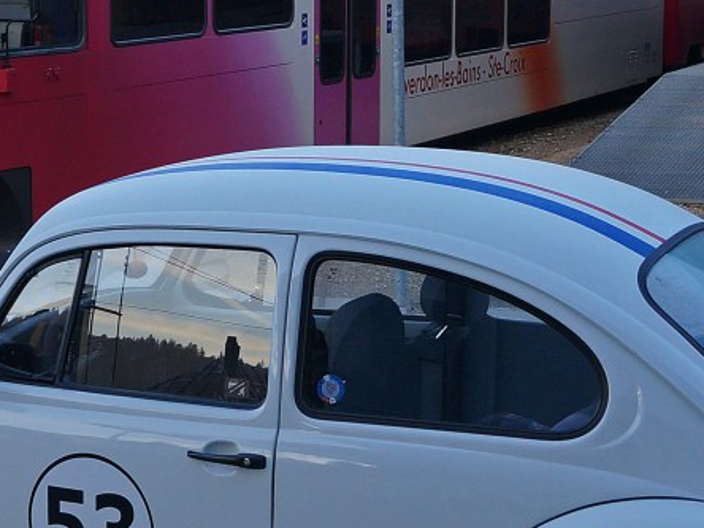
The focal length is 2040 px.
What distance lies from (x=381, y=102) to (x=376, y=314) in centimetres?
1273

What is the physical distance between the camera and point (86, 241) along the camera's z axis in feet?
16.2

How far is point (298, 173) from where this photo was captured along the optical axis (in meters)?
4.90

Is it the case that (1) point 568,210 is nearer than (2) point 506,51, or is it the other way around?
(1) point 568,210

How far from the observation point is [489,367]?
452 cm

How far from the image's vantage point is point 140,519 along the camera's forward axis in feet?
15.5

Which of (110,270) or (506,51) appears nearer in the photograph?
(110,270)

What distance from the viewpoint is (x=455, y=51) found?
18.8 m

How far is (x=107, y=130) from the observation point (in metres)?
13.1

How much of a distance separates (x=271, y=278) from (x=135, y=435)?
0.48 m

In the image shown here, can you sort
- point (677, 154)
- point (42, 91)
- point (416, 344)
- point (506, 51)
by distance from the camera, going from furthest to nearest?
1. point (506, 51)
2. point (677, 154)
3. point (42, 91)
4. point (416, 344)

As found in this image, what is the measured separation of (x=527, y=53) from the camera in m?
20.7

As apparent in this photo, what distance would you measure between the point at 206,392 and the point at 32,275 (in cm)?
56

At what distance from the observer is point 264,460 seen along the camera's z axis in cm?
458

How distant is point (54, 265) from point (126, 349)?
0.94ft

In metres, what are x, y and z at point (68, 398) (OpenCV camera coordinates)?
(-0.67, 0.32, 4.85)

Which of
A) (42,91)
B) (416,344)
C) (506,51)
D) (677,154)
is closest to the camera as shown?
(416,344)

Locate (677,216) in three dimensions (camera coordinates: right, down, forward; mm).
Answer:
(829, -121, 5176)

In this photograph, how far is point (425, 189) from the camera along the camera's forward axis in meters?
4.81

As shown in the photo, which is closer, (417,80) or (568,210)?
(568,210)

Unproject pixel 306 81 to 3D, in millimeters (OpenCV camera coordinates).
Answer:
(-353, -1424, 15905)

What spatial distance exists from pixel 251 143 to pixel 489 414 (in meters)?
10.9

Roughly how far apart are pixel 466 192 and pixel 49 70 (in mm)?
7999
